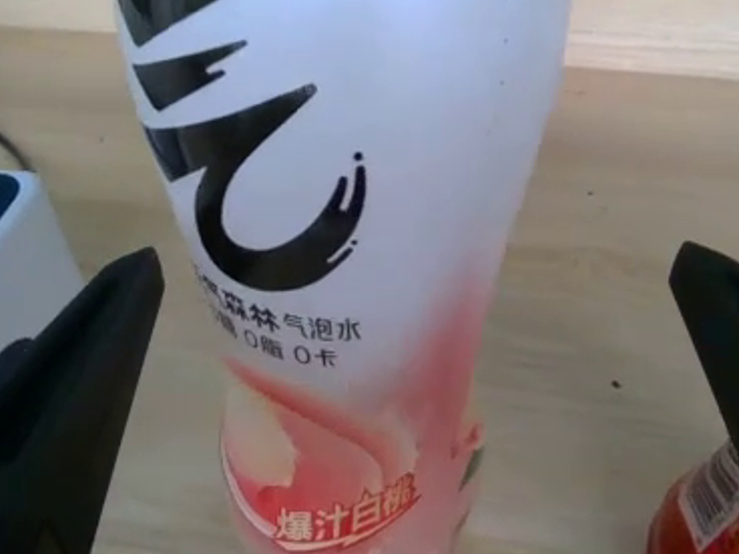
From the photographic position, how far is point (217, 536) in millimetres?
180

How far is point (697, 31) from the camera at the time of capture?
1.347 ft

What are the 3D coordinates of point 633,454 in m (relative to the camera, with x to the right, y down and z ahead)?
(0.082, 0.055, 0.200)

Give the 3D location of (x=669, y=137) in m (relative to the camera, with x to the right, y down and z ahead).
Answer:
(0.166, -0.077, 0.360)

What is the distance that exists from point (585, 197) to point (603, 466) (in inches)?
6.03

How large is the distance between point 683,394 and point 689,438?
20 mm

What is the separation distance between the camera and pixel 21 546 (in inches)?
2.74

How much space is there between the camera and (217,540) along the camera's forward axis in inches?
7.03

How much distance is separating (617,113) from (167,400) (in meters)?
0.303

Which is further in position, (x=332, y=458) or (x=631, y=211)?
(x=631, y=211)

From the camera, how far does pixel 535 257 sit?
27.7 cm

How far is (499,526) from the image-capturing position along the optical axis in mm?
182

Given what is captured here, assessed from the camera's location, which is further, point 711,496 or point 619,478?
point 619,478

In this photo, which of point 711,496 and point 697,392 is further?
point 697,392

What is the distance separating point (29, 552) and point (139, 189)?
0.273 meters

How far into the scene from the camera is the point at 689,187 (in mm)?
320

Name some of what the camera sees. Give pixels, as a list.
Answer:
- pink-and-white bottle (336, 233)

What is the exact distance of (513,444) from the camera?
204mm
